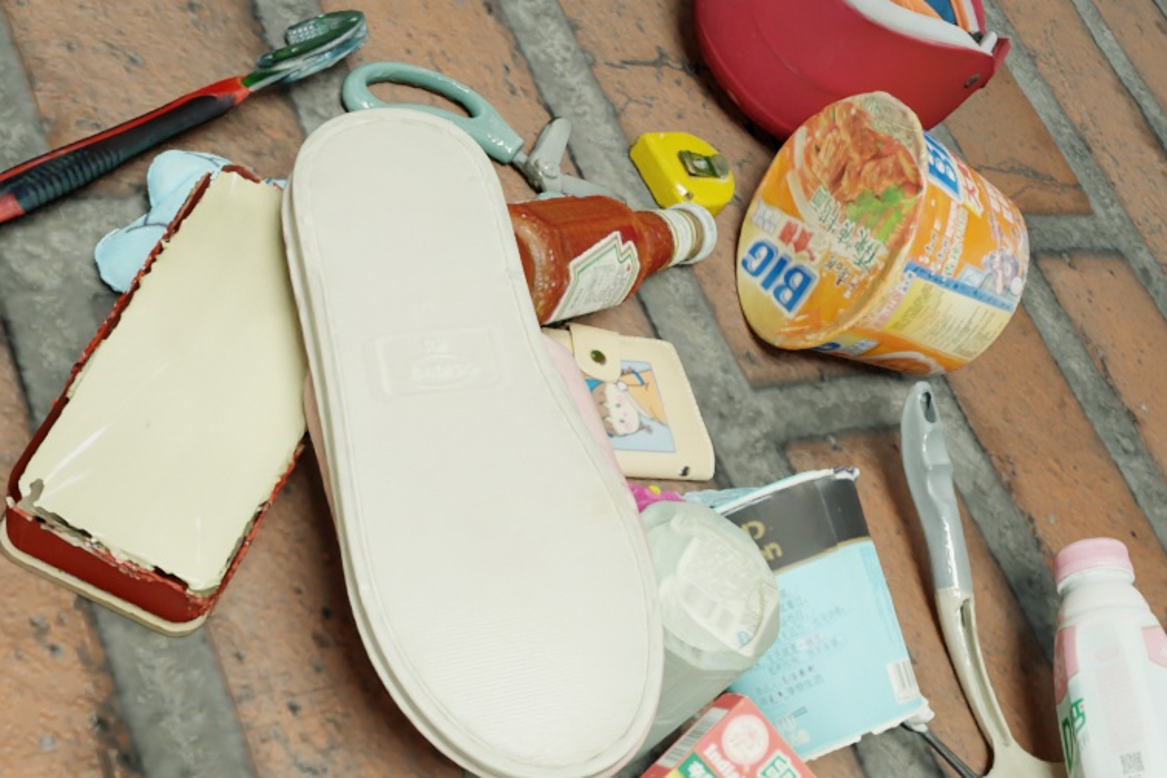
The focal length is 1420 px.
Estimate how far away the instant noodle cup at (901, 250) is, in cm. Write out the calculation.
Edges: (737, 239), (1029, 239)
Real size across the view ≈ 17.0 cm
Apparent size = 1029 − 737 = 292 px
Distance from the camera = focal length × real size / apparent size = 1420 × 17.0 / 292 = 82.7 cm
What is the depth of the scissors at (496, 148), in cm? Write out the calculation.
Edges: (382, 61), (615, 305)
Real size across the view ≈ 18.1 cm
Apparent size = √((615 − 382)² + (305 − 61)²) = 337 px
Distance from the camera = focal length × real size / apparent size = 1420 × 18.1 / 337 = 76.3 cm
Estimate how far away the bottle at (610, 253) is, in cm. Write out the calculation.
Edges: (522, 269), (714, 221)
Real size across the view ≈ 10.1 cm
Apparent size = √((714 − 522)² + (269 − 221)²) = 198 px
Distance from the camera = focal length × real size / apparent size = 1420 × 10.1 / 198 = 72.4 cm
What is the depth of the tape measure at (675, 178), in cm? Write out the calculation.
Edges: (633, 165), (729, 165)
Real size across the view ≈ 5.8 cm
Apparent size = 729 − 633 = 96 px
Distance from the camera = focal length × real size / apparent size = 1420 × 5.8 / 96 = 85.8 cm
